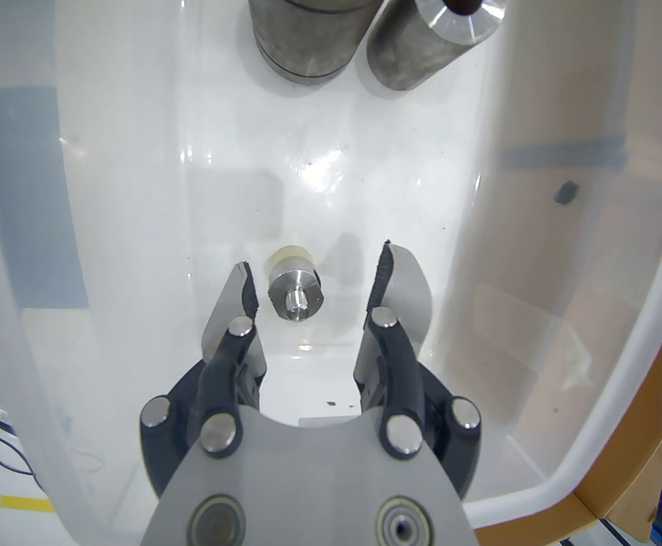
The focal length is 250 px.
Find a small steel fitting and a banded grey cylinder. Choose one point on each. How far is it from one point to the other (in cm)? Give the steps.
Small steel fitting: at (295, 291), depth ≈ 10.8 cm
Banded grey cylinder: at (310, 42), depth ≈ 8.6 cm
Gap across the image ≈ 9.3 cm
Depth gap = 10.8 − 8.6 = 2.2 cm
Distance = √(gap across the image² + depth gap²) = √(9.3² + 2.2²) = 9.6 cm
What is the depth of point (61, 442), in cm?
17.4
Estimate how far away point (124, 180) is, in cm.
12.4
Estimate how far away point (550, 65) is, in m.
0.106
